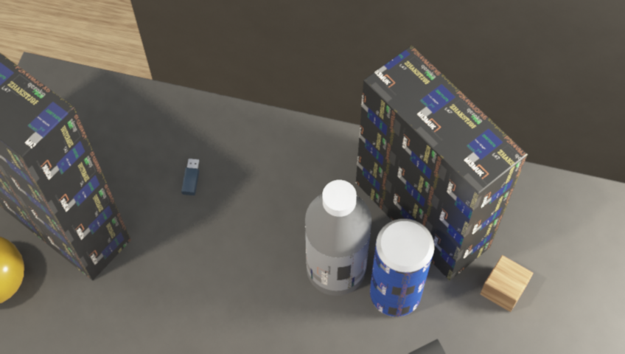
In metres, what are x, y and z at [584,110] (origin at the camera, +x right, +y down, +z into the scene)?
(0.408, -0.099, 1.476)

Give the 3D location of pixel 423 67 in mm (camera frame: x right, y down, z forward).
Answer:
(101, -100, 902)

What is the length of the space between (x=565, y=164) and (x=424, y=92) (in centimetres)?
80.1

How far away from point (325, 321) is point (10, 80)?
1.311 ft

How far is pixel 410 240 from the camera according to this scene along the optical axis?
90.8 centimetres

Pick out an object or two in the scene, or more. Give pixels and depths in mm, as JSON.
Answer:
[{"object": "bottle", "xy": [337, 239], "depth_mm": 909}, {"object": "box", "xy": [435, 158], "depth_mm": 874}]

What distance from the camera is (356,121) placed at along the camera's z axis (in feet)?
5.49

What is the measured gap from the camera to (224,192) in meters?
1.08

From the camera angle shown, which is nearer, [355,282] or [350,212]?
[350,212]

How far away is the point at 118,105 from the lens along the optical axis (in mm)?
1131

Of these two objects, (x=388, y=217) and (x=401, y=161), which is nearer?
(x=401, y=161)

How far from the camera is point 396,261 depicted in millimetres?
898

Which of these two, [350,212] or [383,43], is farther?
[383,43]

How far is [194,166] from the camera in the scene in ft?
3.57

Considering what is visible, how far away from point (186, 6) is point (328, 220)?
70.0 cm

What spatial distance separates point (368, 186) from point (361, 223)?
0.15m

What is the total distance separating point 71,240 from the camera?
3.082ft

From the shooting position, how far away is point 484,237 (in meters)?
0.99
